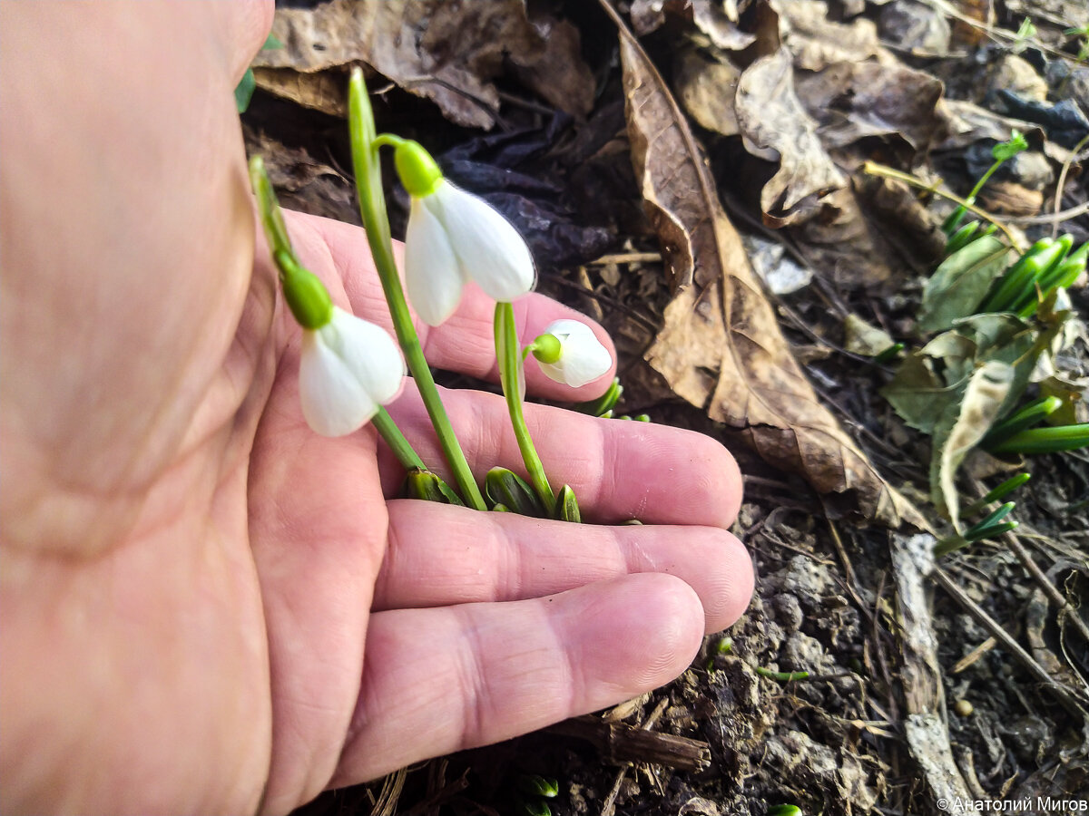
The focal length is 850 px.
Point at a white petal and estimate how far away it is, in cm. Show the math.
Location: (430, 266)
Opposite edges: (420, 199), (439, 323)
Apparent span = √((439 - 420)² + (323 - 199)²) = 125 px
True span ≈ 1.6 cm
Distance from the camera = focal length × true span / apparent span = 850 × 1.6 / 125 = 10.9 cm
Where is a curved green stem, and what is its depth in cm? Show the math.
Location: (391, 281)
Opposite edges: (352, 72), (473, 506)
Apparent span = √((473 - 352)² + (506 - 72)²) = 451 px
True span ≈ 6.3 cm
Distance from the camera = focal length × true span / apparent span = 850 × 6.3 / 451 = 11.9 cm
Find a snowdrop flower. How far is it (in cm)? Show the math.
Location: (456, 240)
Opposite edges: (397, 145), (503, 301)
Apparent span = √((503 - 397)² + (301 - 145)²) = 189 px
True span ≈ 2.4 cm
Distance from the camera = focal length × true span / apparent span = 850 × 2.4 / 189 = 10.8 cm
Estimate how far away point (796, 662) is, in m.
0.165
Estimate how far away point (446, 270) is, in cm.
11.1
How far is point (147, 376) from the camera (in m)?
0.114
